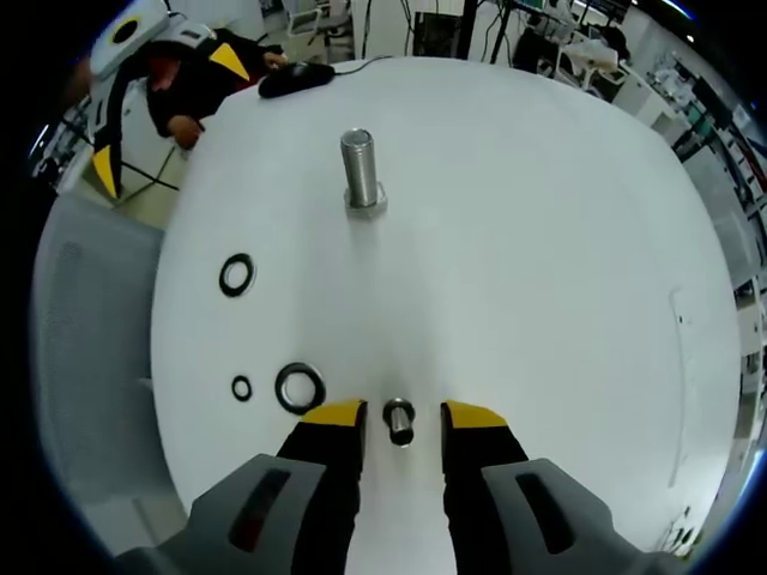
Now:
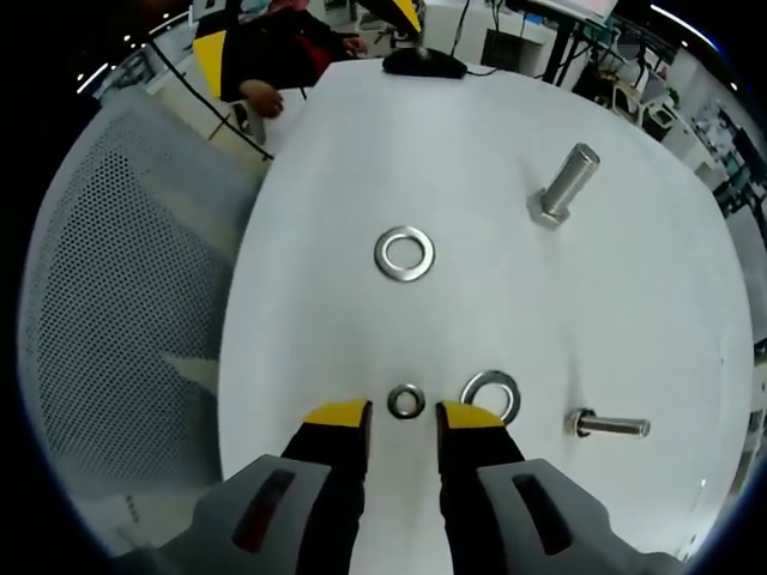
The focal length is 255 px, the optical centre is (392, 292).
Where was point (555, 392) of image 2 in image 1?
[367, 383]
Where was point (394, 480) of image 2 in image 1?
[247, 451]
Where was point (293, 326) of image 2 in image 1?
[180, 341]
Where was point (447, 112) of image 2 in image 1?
[299, 126]
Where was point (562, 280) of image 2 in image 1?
[377, 271]
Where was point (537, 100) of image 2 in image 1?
[411, 80]
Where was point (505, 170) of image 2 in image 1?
[334, 172]
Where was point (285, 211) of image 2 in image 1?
[175, 256]
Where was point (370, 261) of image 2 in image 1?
[218, 287]
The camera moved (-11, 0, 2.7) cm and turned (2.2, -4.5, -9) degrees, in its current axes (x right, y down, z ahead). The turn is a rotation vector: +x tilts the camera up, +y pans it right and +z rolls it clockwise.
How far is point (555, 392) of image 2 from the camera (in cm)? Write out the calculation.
Same point in image 1: (367, 383)
Lens distortion: too large to triangulate
Depth ≈ 12.1 cm
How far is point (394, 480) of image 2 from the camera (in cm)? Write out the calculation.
Same point in image 1: (247, 451)
Lens distortion: too large to triangulate
Depth ≈ 10.9 cm
